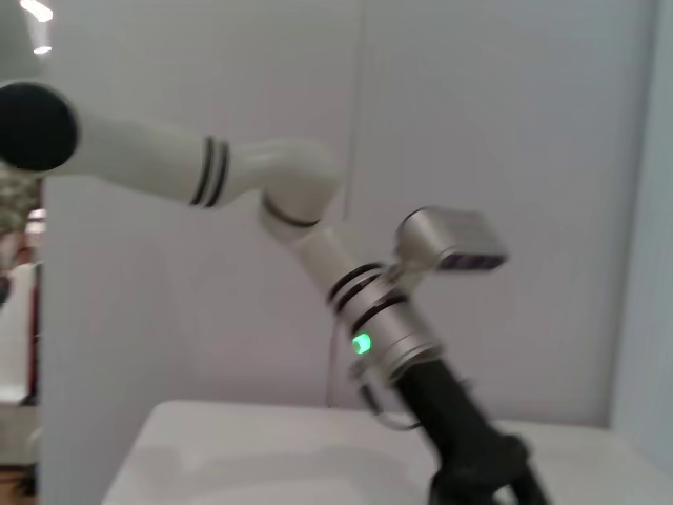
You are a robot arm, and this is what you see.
Of the surface at (282, 476) and the surface at (412, 437), the camera is closer to the surface at (282, 476).
From the surface at (412, 437) to the surface at (561, 129) it is 40.6 centimeters.
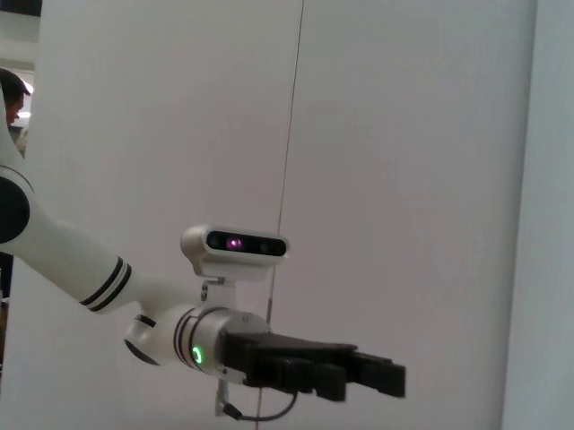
Of the surface at (295, 183) and the surface at (152, 299), the camera is closer to the surface at (152, 299).
From the surface at (129, 390) to the surface at (465, 395) it is 47.1 centimeters.
